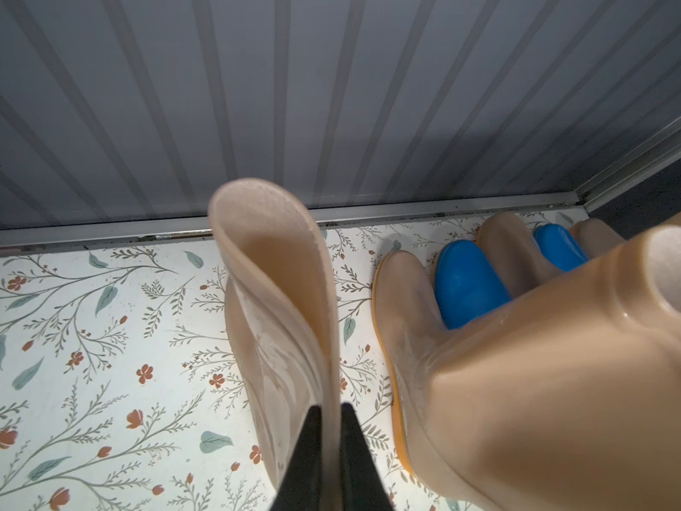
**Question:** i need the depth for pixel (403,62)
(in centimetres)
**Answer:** ~26.6 centimetres

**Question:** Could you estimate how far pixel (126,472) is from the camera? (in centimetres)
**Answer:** ~25.8 centimetres

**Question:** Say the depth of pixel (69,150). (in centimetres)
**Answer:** ~26.5 centimetres

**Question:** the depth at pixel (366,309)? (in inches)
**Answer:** ~14.8 inches

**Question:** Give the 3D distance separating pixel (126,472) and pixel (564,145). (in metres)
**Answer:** ~0.656 metres

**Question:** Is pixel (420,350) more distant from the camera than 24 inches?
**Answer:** No

